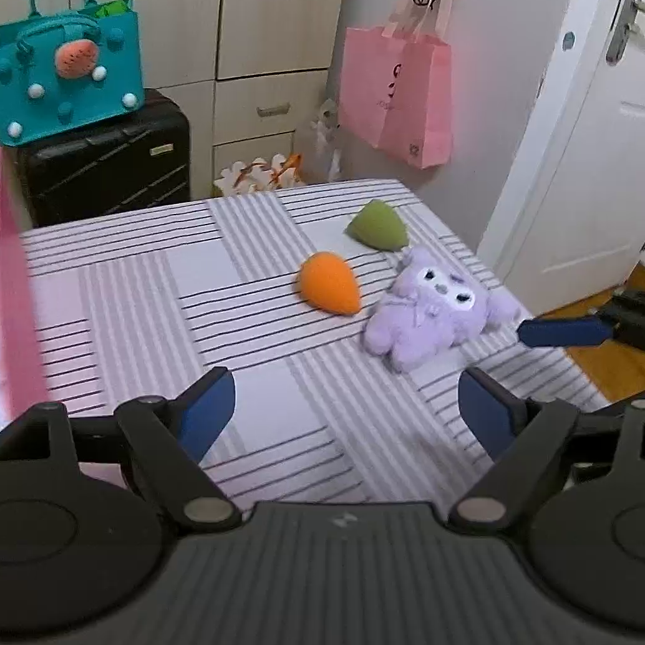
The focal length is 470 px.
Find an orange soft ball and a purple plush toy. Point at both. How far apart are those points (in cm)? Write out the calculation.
Orange soft ball: at (328, 285), depth ≈ 32.9 cm
Purple plush toy: at (431, 310), depth ≈ 31.6 cm
Difference across the image ≈ 7.3 cm
Depth difference = 32.9 - 31.6 = 1.3 cm
Distance = √(difference across the image² + depth difference²) = √(7.3² + 1.3²) = 7.4 cm
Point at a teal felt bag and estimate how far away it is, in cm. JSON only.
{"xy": [54, 74], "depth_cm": 62.7}
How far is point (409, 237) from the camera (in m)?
0.433
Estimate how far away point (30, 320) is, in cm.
25.3
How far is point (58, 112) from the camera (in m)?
0.675
